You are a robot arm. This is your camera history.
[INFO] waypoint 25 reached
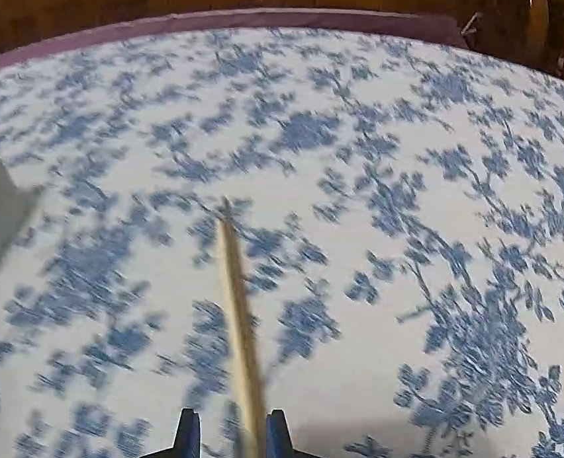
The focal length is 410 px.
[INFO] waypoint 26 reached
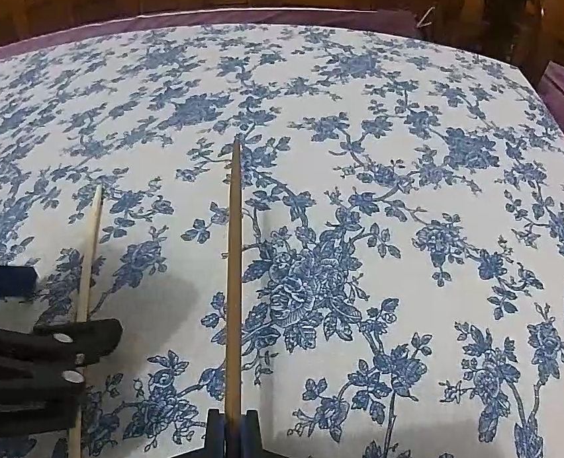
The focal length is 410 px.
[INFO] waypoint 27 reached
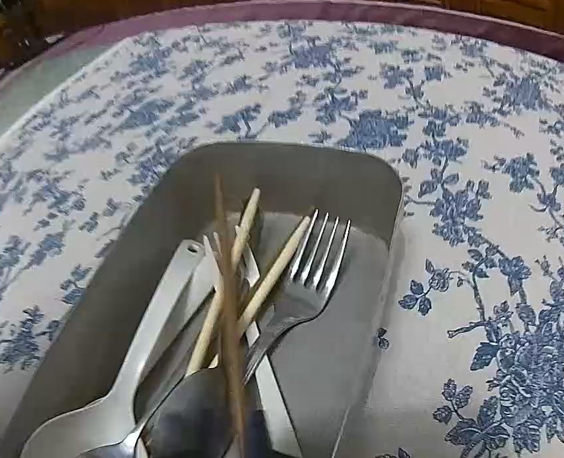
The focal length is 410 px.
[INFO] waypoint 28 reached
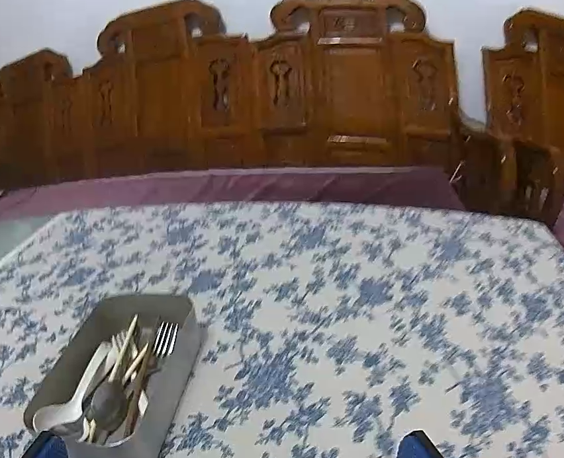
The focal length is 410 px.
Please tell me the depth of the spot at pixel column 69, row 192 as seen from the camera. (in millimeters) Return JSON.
{"estimate_mm": 1453}
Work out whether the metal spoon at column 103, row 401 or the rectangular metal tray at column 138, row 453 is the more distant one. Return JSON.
{"estimate": "metal spoon"}
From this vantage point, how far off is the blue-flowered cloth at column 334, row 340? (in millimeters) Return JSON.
{"estimate_mm": 437}
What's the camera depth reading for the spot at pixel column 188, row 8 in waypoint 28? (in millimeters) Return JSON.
{"estimate_mm": 1348}
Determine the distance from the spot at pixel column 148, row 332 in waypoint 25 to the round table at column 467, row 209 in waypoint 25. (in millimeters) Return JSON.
{"estimate_mm": 211}
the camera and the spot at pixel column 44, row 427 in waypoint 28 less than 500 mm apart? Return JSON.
{"estimate": true}
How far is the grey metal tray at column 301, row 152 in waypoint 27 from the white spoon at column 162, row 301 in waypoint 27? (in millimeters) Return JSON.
{"estimate_mm": 104}
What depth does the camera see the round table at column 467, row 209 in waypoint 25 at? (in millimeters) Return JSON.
{"estimate_mm": 253}
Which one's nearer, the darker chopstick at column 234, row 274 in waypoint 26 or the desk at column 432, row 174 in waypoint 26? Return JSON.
{"estimate": "darker chopstick"}
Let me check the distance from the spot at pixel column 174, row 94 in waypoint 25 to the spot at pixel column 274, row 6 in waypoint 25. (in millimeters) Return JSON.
{"estimate_mm": 852}
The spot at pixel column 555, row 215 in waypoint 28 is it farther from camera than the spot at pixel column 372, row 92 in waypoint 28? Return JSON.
{"estimate": false}
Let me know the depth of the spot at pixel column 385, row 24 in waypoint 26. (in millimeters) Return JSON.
{"estimate_mm": 916}
